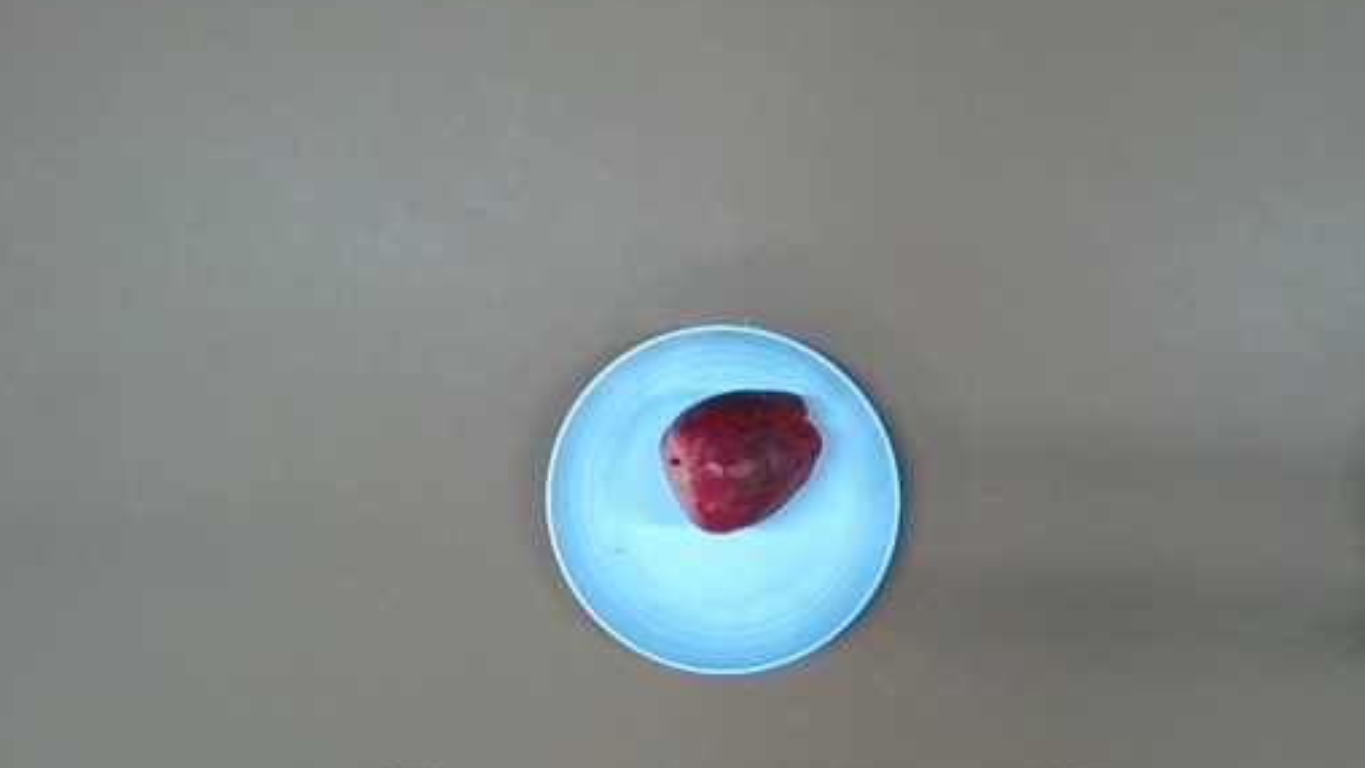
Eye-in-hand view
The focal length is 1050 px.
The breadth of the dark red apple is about 3 inches.
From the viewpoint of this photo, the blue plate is 24 inches away.
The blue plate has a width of 8 inches.
